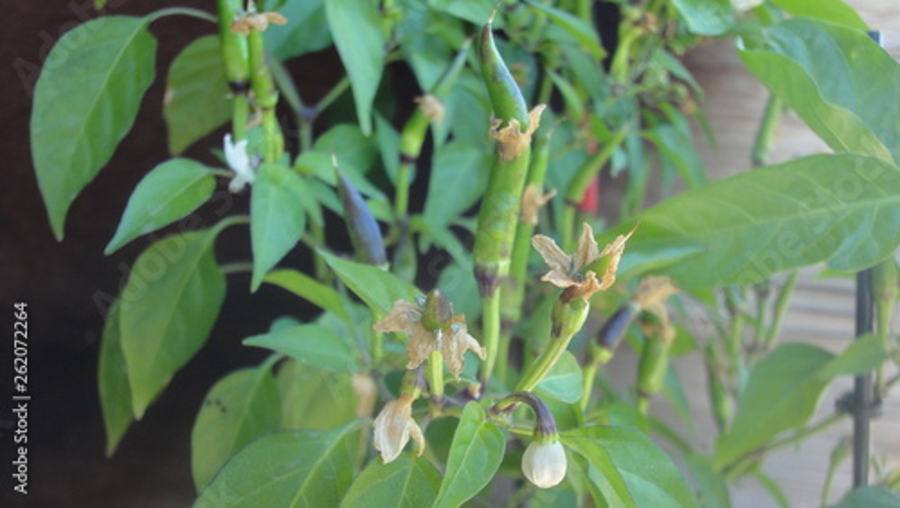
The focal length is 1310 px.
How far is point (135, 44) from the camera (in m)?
0.339
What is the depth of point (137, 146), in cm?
42.4
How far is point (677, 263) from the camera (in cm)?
31.4
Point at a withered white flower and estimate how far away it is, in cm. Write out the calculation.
Location: (431, 337)
Edge pixels: (386, 317), (483, 359)
Span in the image = √((483 - 386)² + (359 - 317)²) = 106 px
True span ≈ 1.9 cm
Depth = focal length × true span / span in the image = 1310 × 1.9 / 106 = 23.5 cm
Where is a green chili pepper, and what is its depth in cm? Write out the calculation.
Location: (499, 190)
Edge pixels: (485, 381), (492, 17)
Span in the image = √((492 - 485)² + (381 - 17)²) = 364 px
True span ≈ 7.3 cm
Depth = focal length × true span / span in the image = 1310 × 7.3 / 364 = 26.3 cm
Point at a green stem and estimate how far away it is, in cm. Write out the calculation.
Location: (490, 334)
Edge pixels: (485, 386), (494, 292)
Span in the image = √((494 - 485)² + (386 - 292)²) = 94 px
True span ≈ 2.0 cm
Depth = focal length × true span / span in the image = 1310 × 2.0 / 94 = 27.9 cm
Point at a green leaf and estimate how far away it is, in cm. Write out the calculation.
Location: (87, 105)
Edge pixels: (51, 226), (123, 17)
Span in the image = √((123 - 51)² + (226 - 17)²) = 221 px
True span ≈ 5.5 cm
Depth = focal length × true span / span in the image = 1310 × 5.5 / 221 = 32.6 cm
